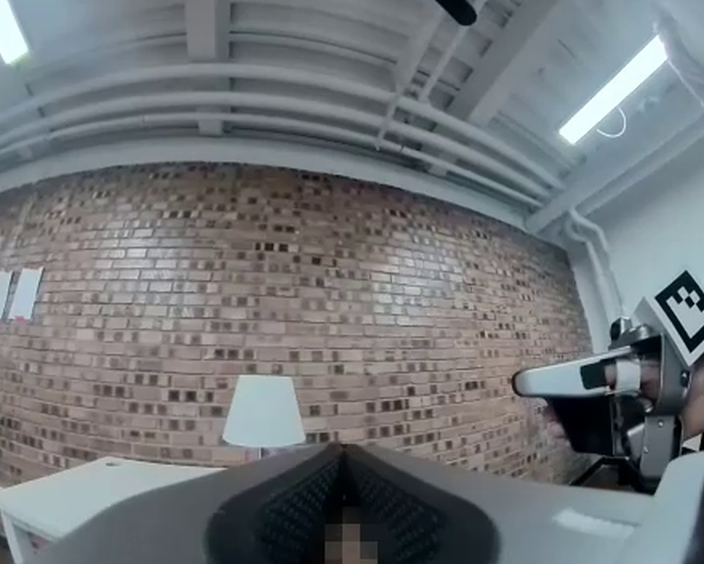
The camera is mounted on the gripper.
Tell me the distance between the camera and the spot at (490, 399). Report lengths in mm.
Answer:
1218 millimeters.
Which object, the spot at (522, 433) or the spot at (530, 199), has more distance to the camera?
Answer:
The spot at (530, 199).
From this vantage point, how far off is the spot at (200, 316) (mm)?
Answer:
945 millimeters.
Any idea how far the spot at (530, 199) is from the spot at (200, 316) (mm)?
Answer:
2632 millimeters.
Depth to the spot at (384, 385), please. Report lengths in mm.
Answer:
1066 millimeters.
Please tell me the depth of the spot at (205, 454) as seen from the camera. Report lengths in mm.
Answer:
712 millimeters.
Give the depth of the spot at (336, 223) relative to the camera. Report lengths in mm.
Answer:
1384 millimeters.
